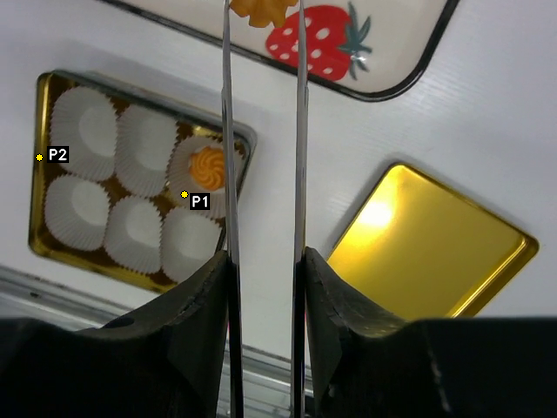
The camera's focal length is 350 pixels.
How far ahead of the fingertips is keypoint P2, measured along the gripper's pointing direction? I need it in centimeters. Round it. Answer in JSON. {"value_cm": 14}
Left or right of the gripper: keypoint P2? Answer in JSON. {"value": "left"}
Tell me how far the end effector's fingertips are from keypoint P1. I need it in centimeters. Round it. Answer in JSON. {"value_cm": 19}
